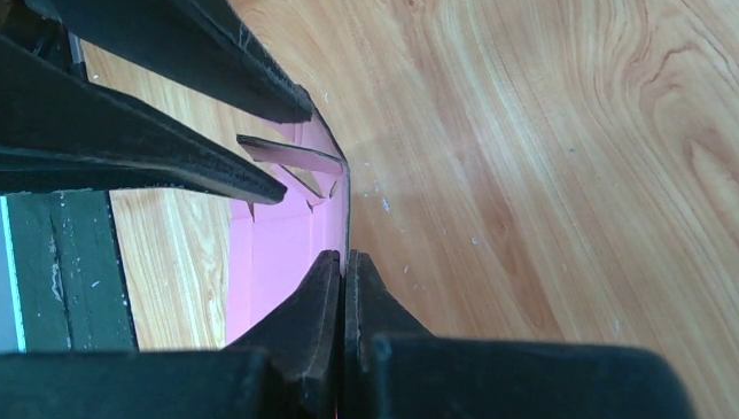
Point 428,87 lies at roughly 278 mm from the camera.
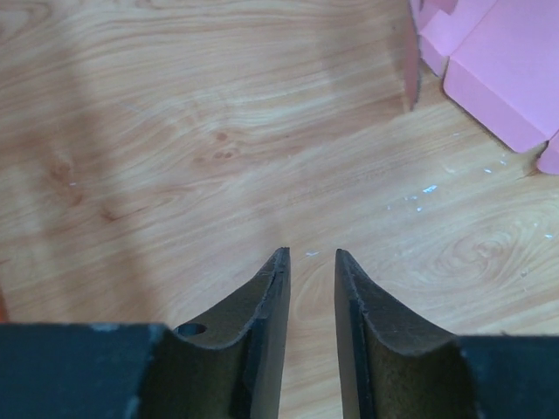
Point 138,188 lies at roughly 222 mm from the camera.
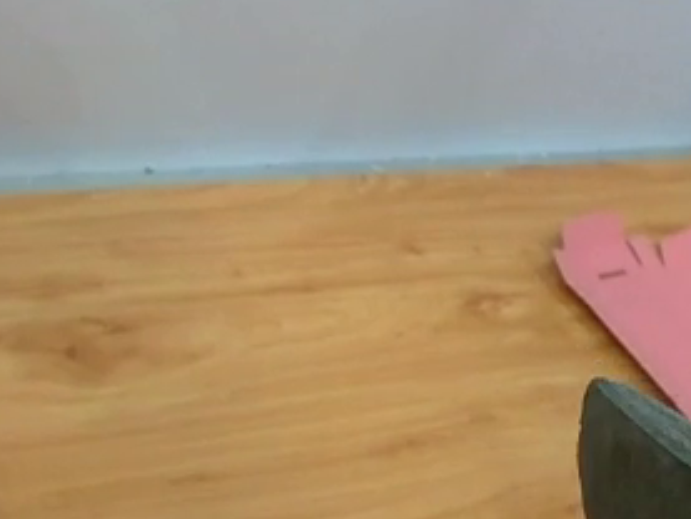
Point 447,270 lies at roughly 839 mm from the camera.
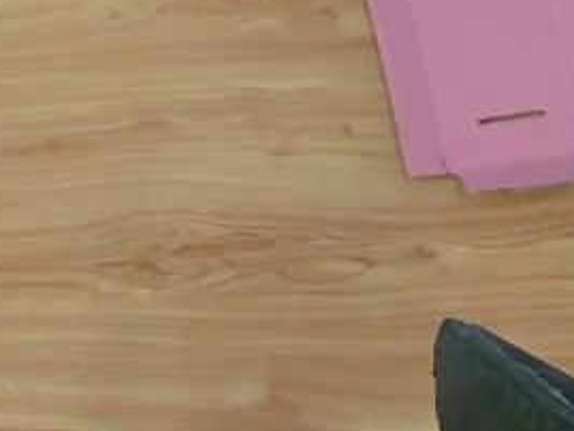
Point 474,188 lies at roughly 473 mm from the camera.
